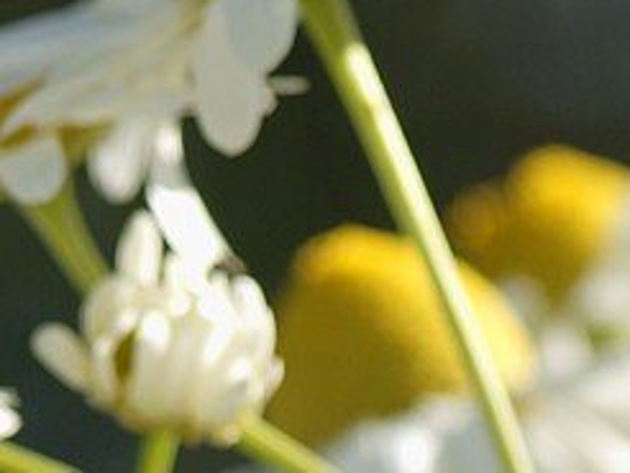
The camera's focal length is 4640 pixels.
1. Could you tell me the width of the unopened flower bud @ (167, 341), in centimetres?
approx. 1.1 cm
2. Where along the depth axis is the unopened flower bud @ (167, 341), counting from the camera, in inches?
approx. 9.2 in
